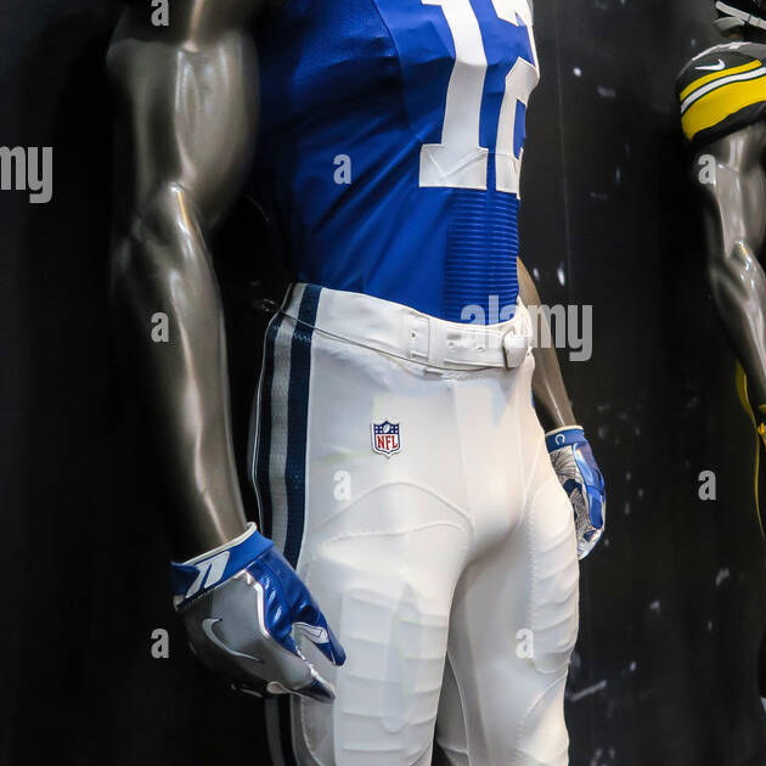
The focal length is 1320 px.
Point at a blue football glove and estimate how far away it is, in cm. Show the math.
Pixel: (255, 619)
Edges: (196, 557), (332, 700)
Span in pixels = √((332 - 196)² + (700 - 557)²) = 197 px
Real span ≈ 19.2 cm
Depth = focal length × real span / span in pixels = 1320 × 19.2 / 197 = 128.6 cm
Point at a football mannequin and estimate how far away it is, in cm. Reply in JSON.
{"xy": [365, 338], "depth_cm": 149.3}
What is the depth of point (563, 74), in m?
2.416
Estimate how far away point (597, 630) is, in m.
2.464
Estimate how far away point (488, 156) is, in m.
1.607
